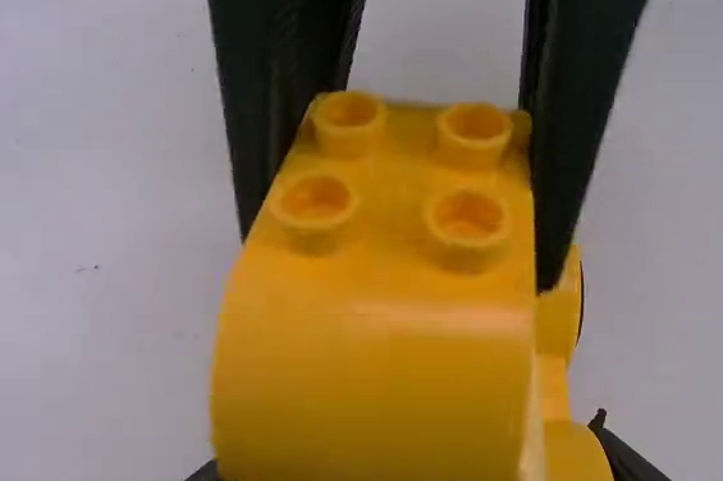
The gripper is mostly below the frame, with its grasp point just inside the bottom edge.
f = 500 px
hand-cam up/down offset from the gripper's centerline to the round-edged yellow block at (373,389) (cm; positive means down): -4
